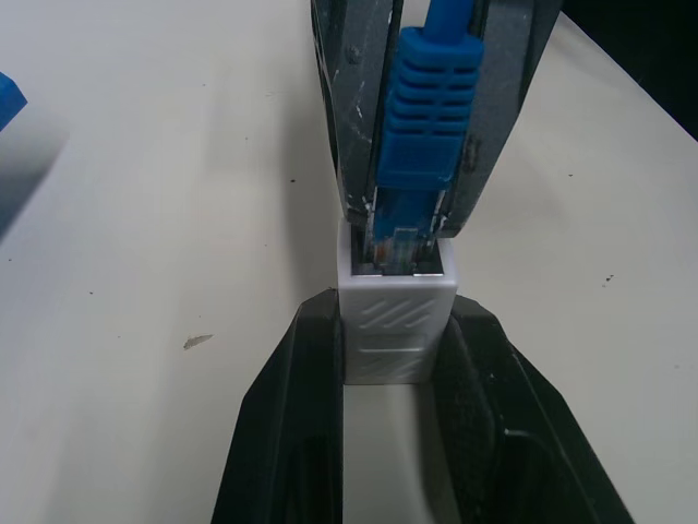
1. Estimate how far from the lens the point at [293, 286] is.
113 mm.
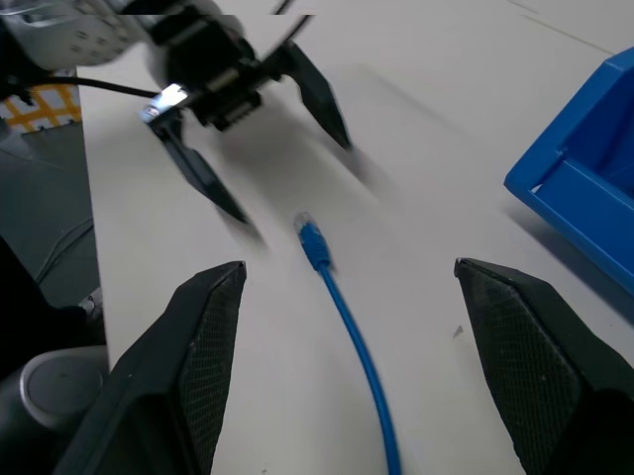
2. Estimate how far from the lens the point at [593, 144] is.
194 mm.
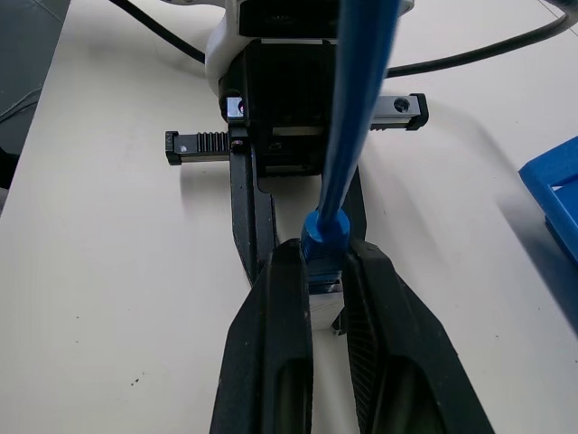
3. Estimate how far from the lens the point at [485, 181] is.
183 mm.
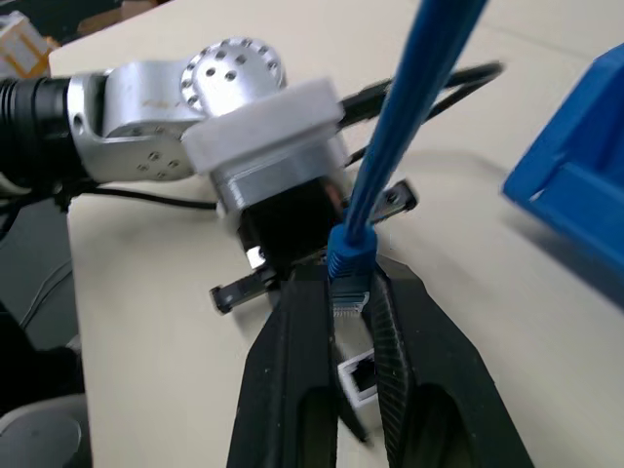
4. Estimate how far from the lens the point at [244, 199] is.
131 mm.
